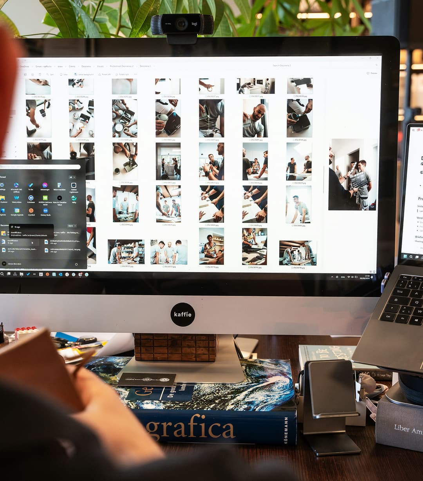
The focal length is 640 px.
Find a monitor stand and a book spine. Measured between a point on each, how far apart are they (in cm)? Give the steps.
Monitor stand: at (197, 368), depth ≈ 98.6 cm
Book spine: at (220, 427), depth ≈ 85.2 cm
Difference in the image plane ≈ 6.1 cm
Depth difference = 98.6 - 85.2 = 13.4 cm
Total distance = sqrt(difference in the image plane^2 + depth difference^2) = sqrt(6.1^2 + 13.4^2) = 14.7 cm
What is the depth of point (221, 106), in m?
0.940
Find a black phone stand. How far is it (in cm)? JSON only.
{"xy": [334, 404], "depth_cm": 87.7}
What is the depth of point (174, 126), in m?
0.945
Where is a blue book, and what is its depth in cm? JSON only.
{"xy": [214, 404], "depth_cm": 86.9}
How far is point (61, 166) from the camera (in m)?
0.955
